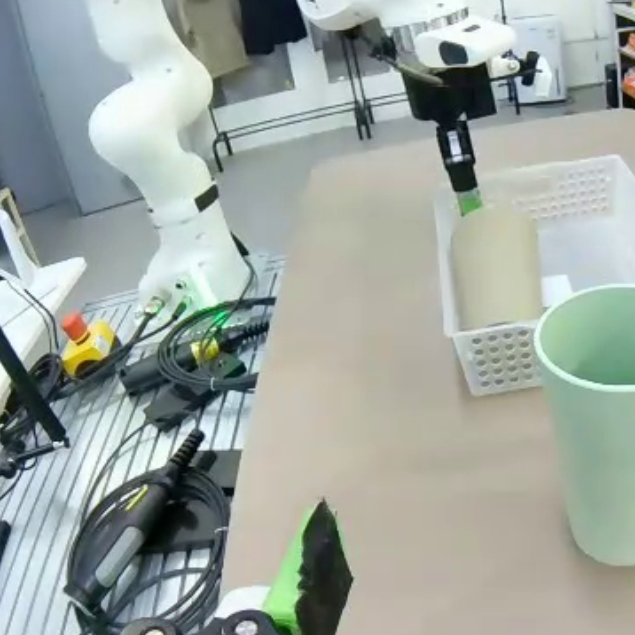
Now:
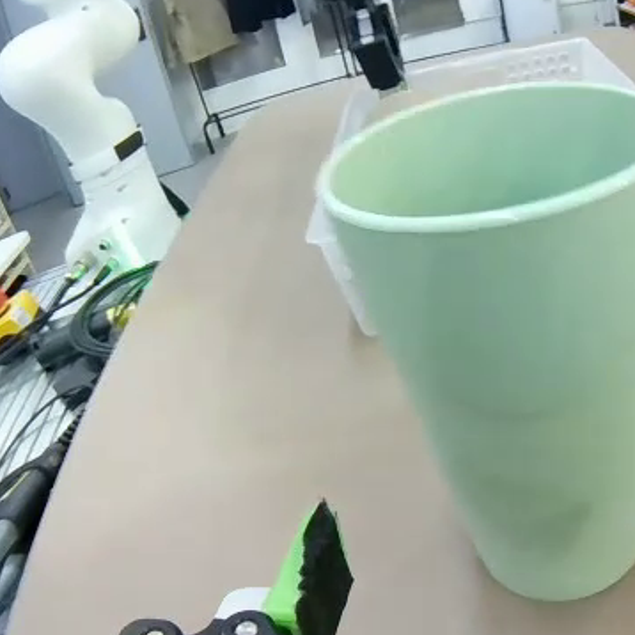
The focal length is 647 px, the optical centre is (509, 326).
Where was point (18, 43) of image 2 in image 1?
[110, 102]
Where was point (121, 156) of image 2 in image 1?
[200, 208]
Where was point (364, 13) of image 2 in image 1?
[453, 134]
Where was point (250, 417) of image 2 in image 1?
[394, 453]
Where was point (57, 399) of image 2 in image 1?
[150, 422]
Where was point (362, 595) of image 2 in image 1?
[500, 567]
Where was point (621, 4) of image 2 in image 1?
[623, 47]
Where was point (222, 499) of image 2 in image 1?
[386, 510]
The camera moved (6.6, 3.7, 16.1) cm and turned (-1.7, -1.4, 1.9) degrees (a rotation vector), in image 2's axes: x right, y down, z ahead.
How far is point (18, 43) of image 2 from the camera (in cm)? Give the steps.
Match in image 1: (110, 102)
Lens distortion: too large to triangulate
Depth by eye ≈ 55.9 cm
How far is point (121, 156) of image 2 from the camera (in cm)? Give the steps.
Match in image 1: (200, 208)
Lens distortion: too large to triangulate
Depth by eye ≈ 72.5 cm
